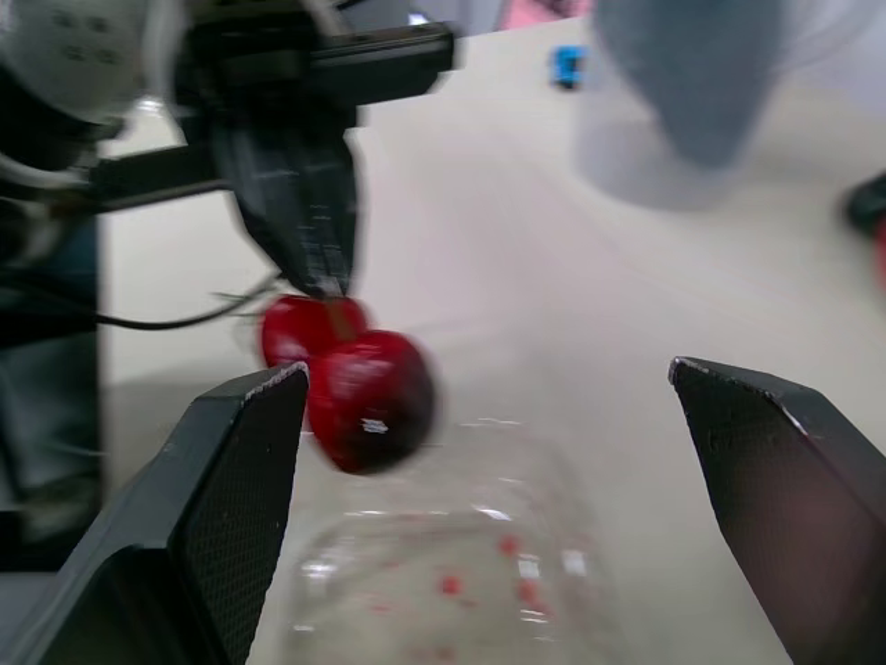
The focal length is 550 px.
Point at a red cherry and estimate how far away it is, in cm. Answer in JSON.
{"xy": [370, 395], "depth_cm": 10.1}
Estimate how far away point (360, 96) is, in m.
0.160
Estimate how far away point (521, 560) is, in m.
0.276
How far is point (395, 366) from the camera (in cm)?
10.4
